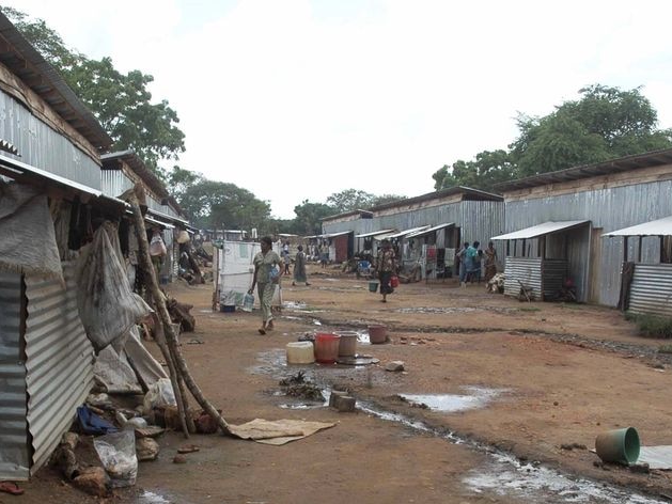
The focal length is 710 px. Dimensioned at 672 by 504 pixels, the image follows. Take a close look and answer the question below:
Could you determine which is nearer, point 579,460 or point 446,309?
point 579,460

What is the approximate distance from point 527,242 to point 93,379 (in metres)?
20.7

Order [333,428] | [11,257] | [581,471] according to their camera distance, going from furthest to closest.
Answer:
1. [333,428]
2. [581,471]
3. [11,257]

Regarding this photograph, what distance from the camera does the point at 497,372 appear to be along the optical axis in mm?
10316

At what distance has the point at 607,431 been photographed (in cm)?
640

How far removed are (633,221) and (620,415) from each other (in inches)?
528

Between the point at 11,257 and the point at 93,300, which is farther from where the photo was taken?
the point at 93,300

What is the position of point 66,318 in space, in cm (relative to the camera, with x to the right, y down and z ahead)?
(-240, 60, 620)

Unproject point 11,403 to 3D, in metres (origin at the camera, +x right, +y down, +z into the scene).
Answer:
(-2.25, 1.05, 4.79)

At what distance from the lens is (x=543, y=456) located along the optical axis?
6.11 m

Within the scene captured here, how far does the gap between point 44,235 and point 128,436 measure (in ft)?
6.30

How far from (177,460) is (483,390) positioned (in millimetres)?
4504

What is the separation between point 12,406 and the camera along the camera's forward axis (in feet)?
15.7

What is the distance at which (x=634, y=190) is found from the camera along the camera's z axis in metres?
19.9

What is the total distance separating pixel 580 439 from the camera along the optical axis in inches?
264

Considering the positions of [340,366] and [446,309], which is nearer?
[340,366]

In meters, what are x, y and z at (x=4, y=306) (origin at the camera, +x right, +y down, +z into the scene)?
(-2.31, 0.38, 4.82)

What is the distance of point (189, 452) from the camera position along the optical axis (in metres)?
6.06

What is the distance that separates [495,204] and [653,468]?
82.4 ft

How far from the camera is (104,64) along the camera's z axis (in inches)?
1248

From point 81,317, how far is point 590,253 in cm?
1866

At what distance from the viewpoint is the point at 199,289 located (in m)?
26.3

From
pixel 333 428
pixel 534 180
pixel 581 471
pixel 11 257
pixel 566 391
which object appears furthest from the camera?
pixel 534 180
